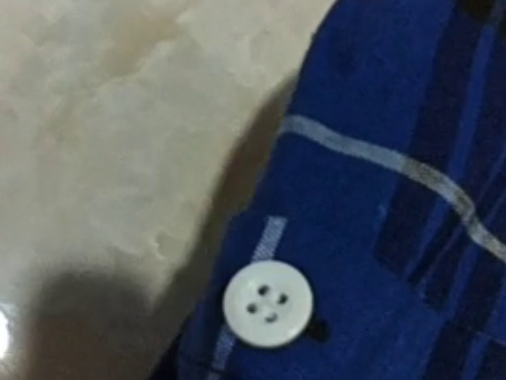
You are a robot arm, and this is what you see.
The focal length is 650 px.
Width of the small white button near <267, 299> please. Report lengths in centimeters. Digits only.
1.3
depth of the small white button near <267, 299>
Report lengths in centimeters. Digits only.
8.9
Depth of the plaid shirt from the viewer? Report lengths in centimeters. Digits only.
11.6
